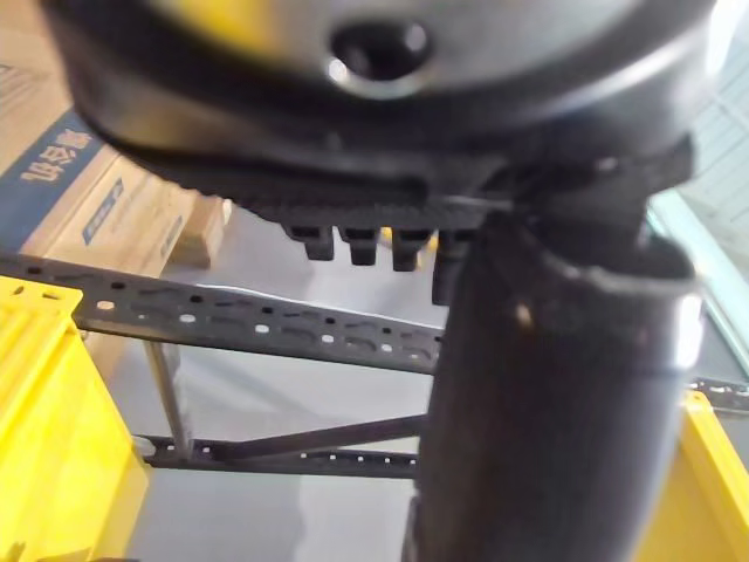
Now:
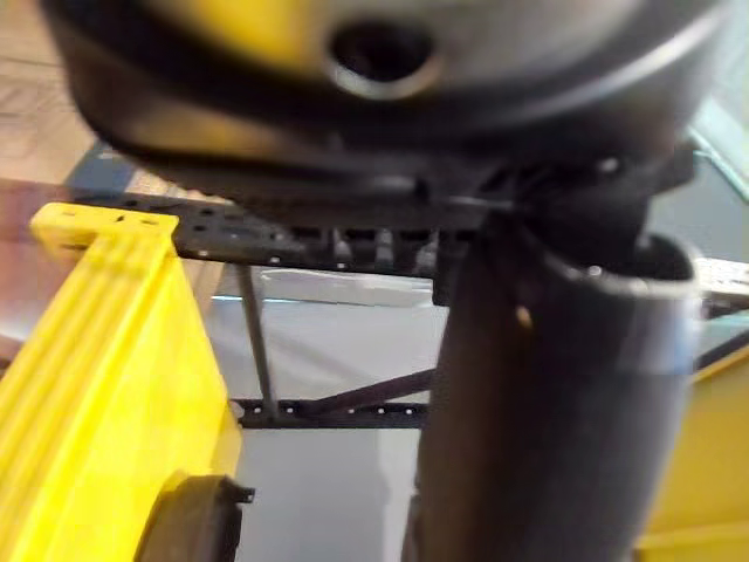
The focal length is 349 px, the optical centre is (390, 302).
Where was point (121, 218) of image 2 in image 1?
[20, 290]
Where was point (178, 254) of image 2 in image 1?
[79, 329]
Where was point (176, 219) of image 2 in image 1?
[80, 294]
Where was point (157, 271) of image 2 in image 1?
[54, 349]
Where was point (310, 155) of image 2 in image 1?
on the gripper
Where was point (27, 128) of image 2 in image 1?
out of view
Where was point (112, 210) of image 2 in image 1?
[12, 279]
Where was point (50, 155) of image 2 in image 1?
out of view
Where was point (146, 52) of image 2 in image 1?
on the gripper
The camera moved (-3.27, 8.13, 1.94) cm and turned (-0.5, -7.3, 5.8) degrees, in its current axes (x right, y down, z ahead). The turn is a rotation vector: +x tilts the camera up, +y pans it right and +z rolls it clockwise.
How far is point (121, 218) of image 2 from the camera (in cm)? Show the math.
Same point in image 1: (20, 290)
Lens distortion: small
Without the rotation = (20, 290) rotated by (0.5, 7.3, -5.8) degrees = (104, 320)
Parallax in y = 320 - 218 = 102 px
Pixels from centre = 320 - 302 = 18 px
Depth = (focal length * move down - pixels from centre * move ahead) / parallax = (349 * 8.13 - 18 * 1.94) / 102 = (2837.37 - 34.92) / 102 = 2802.45 / 102 = 27.5 cm
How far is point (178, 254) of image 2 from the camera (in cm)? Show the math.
Same point in image 1: (79, 329)
Lens distortion: small
Without the rotation = (79, 329) rotated by (0.5, 7.3, -5.8) degrees = (155, 350)
Parallax in y = 350 - 254 = 96 px
Pixels from centre = 350 - 302 = 48 px
Depth = (focal length * move down - pixels from centre * move ahead) / parallax = (349 * 8.13 - 48 * 1.94) / 96 = (2837.37 - 93.12) / 96 = 2744.25 / 96 = 28.6 cm
